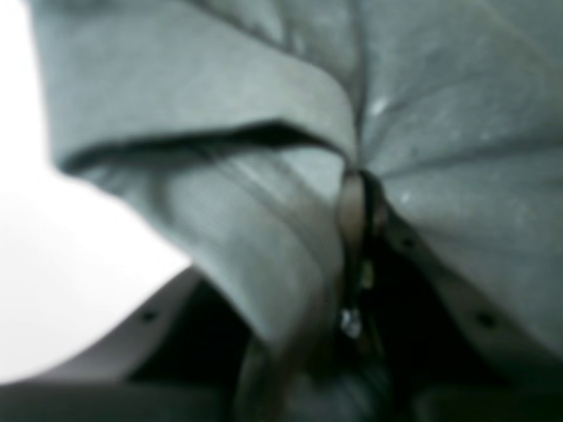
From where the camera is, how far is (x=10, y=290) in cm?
11.5

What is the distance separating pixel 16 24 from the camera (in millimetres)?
103

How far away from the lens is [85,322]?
124mm

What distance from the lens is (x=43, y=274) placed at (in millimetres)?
117

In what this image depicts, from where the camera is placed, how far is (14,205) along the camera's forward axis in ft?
0.362
